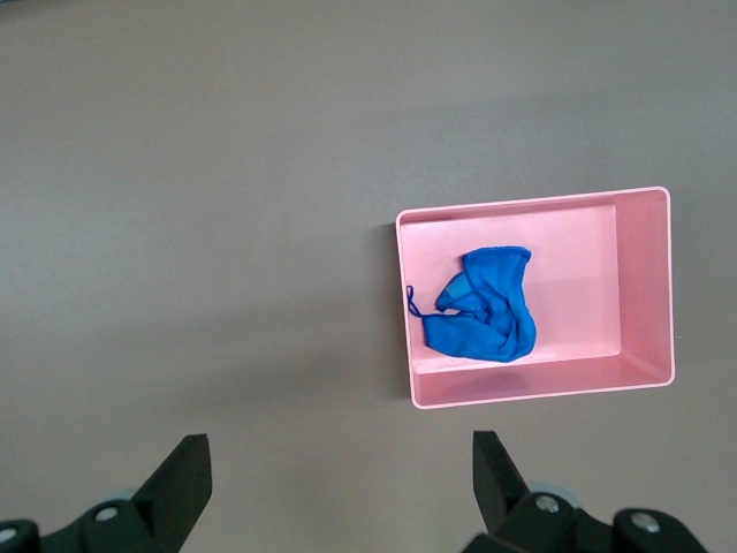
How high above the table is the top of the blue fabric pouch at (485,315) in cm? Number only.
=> 3.2
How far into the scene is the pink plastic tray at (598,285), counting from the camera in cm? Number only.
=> 62.6
